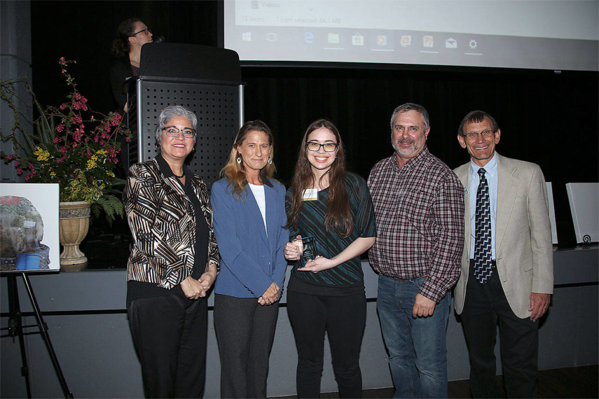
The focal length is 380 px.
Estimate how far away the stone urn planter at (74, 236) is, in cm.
212.5
